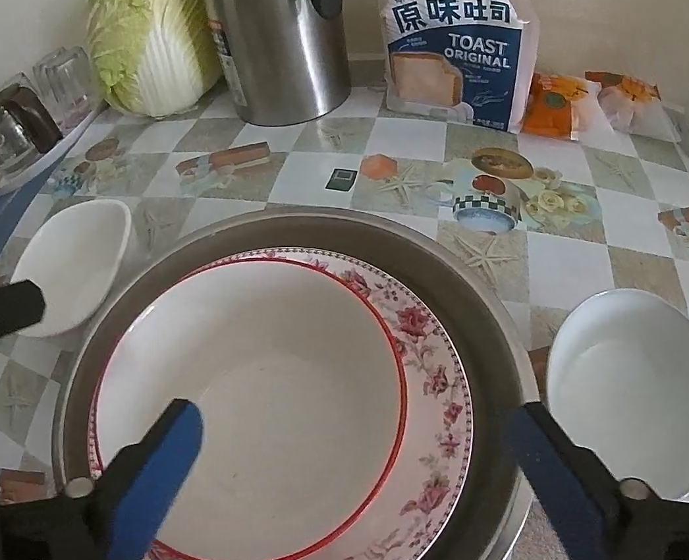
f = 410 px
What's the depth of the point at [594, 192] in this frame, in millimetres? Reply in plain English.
The point at [594, 192] sits 285 mm from the camera.
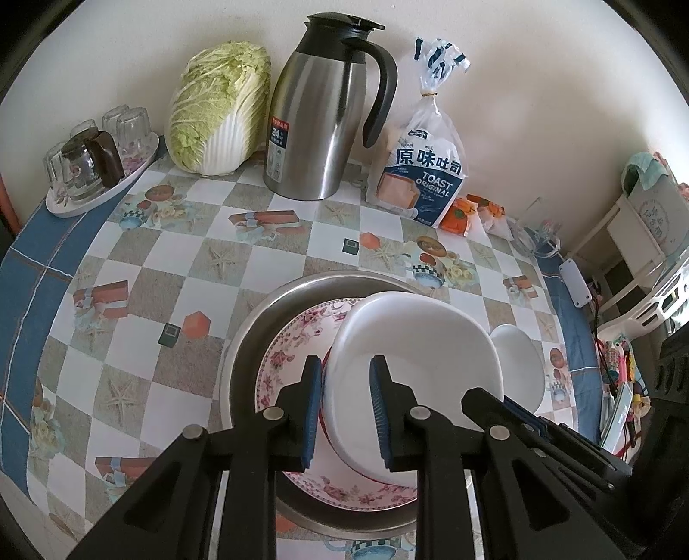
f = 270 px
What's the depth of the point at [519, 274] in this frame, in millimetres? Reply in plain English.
The point at [519, 274] sits 423 mm from the camera.
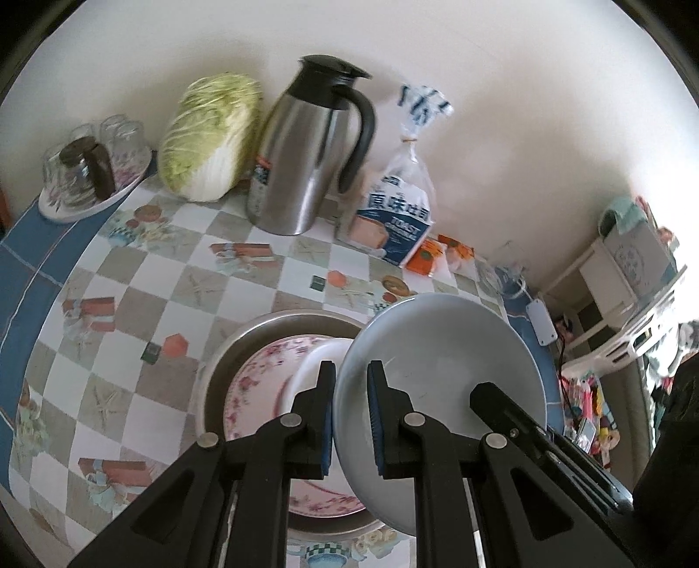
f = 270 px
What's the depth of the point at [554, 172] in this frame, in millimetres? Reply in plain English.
The point at [554, 172] sits 413 mm from the camera.
